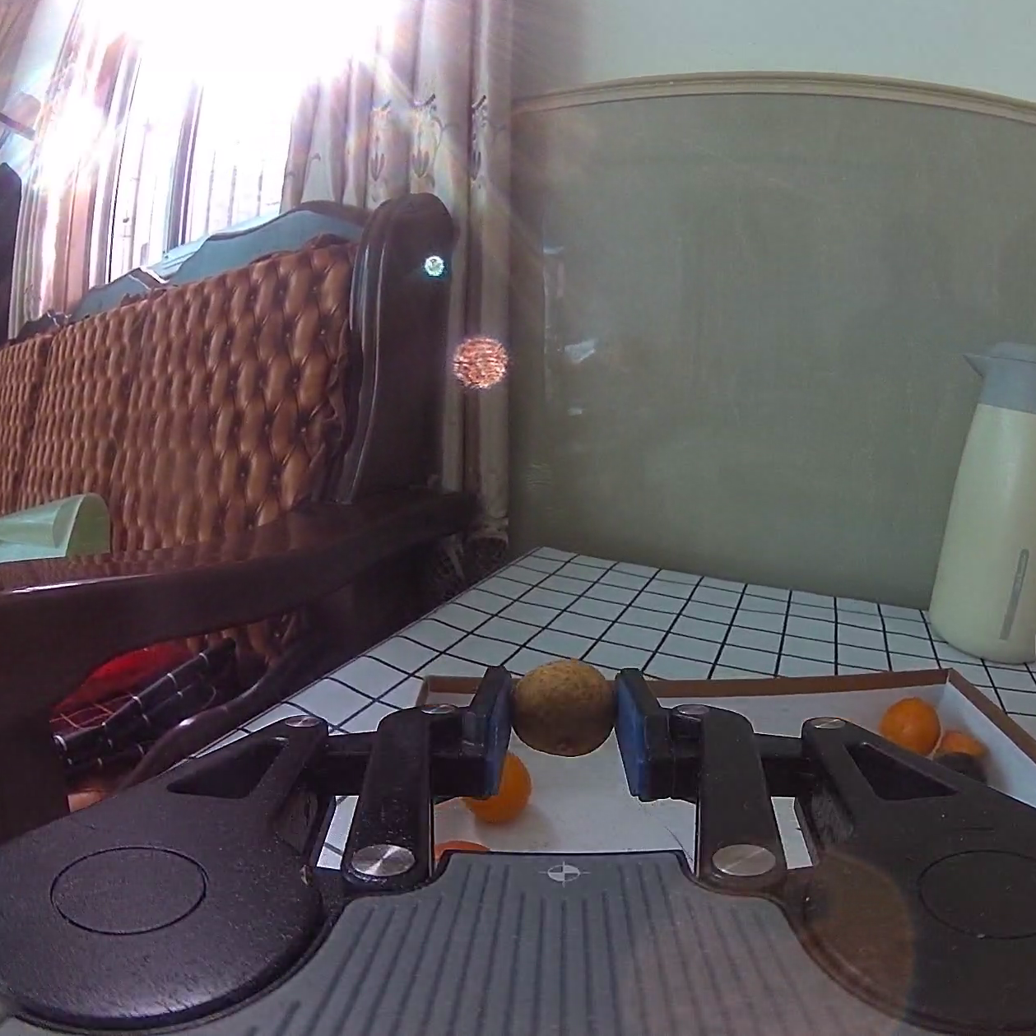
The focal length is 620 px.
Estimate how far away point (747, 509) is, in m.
0.644
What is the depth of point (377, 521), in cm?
53.4
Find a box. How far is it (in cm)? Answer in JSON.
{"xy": [1012, 733], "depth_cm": 27.1}
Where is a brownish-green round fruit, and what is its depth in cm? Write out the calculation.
Pixel: (565, 705)
Edge pixels: (564, 659), (564, 755)
Size in the image = 755 − 659 = 96 px
Physical size ≈ 2.3 cm
Depth = focal length × physical size ÷ size in the image = 620 × 2.3 ÷ 96 = 14.9 cm
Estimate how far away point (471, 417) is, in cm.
69.9
